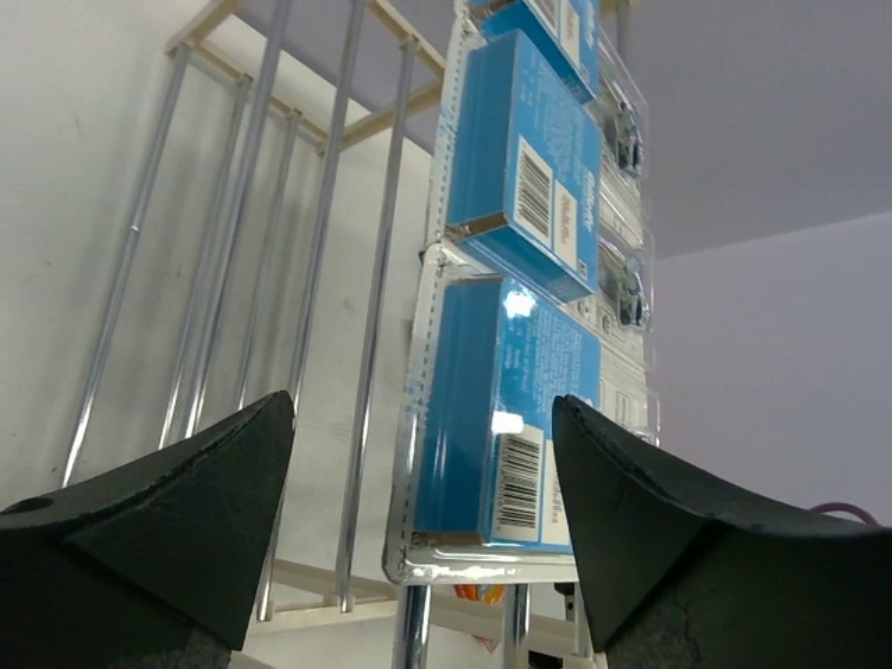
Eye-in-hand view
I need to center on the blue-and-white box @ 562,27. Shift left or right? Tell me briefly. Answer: From what I can see, right.
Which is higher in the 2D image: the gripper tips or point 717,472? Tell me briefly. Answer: The gripper tips are higher in the 2D image.
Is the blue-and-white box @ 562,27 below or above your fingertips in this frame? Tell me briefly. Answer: In the frame, the blue-and-white box @ 562,27 is above the fingertips.
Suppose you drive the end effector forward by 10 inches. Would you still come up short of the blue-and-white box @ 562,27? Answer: no
